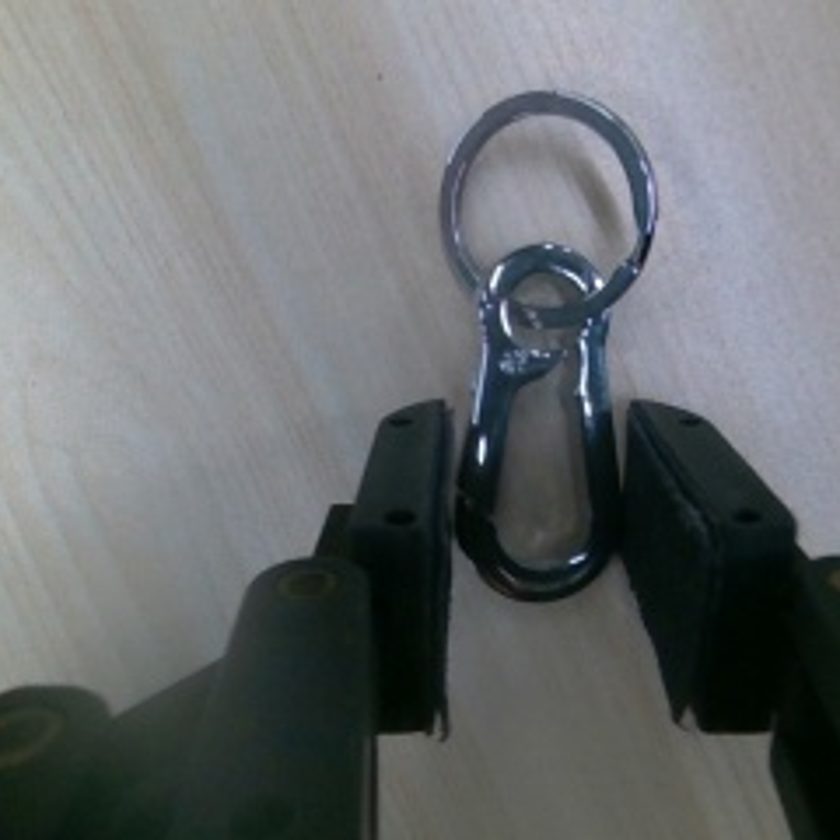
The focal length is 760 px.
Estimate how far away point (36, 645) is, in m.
0.12
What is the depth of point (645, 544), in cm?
8.6
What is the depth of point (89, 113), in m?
0.11
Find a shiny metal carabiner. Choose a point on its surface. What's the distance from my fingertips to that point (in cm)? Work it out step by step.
Where the fingertips would meet: pixel (531, 463), depth ≈ 11.2 cm
Shiny metal carabiner: pixel (512, 365), depth ≈ 9.1 cm
Ahead = object depth - fingertip depth = 9.1 - 11.2 = -2.1 cm
Right of the fingertips ≈ -0.4 cm
Down from the fingertips ≈ -1.3 cm
Distance = √(ahead² + right² + down²) = √((-2.1)² + (-0.4)² + (-1.3)²) = 2.5 cm
